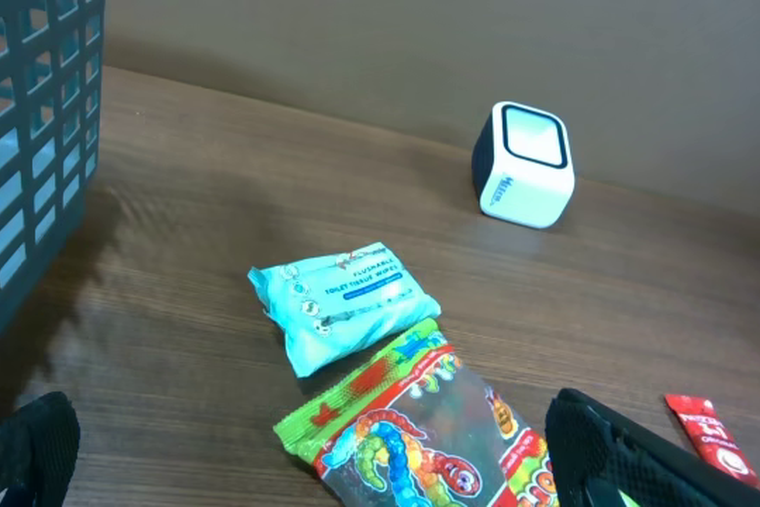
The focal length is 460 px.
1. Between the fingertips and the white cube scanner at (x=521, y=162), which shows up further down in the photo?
the fingertips
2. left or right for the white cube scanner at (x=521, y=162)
right
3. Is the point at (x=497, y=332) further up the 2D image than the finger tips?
yes
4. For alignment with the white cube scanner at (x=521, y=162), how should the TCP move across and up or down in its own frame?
right by 20.9 centimeters; down by 4.7 centimeters
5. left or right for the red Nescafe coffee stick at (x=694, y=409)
right
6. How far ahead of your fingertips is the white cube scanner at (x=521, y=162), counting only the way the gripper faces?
38.5 centimeters
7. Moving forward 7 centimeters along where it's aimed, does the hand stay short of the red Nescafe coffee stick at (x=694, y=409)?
yes
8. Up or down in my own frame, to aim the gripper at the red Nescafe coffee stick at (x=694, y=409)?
down
